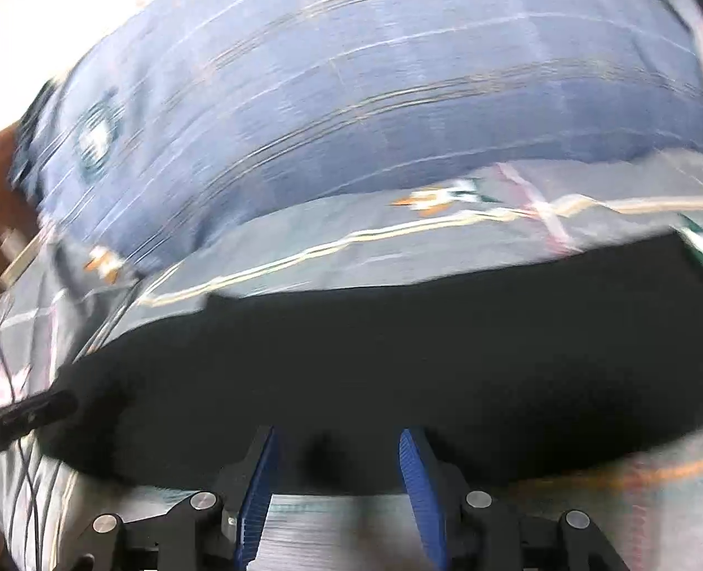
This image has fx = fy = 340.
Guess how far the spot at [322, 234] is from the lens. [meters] I'd estimate 0.316 m.
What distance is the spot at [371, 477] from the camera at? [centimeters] The camera is 12.0 cm from the spot at [371, 477].
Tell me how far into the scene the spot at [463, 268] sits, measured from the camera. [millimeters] The camera is 207 mm from the spot at [463, 268].
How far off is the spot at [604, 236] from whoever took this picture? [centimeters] 18.4 cm from the camera.
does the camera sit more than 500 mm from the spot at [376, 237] Nope.
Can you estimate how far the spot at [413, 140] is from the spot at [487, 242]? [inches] That's roughly 7.9 in.
